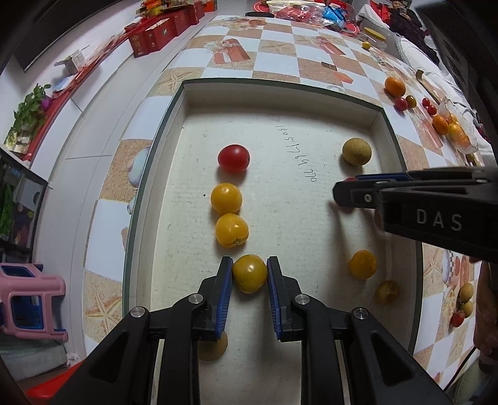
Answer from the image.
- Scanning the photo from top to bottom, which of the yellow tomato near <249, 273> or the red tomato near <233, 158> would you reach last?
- the yellow tomato
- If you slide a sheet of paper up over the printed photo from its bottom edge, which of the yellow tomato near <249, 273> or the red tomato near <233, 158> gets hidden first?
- the yellow tomato
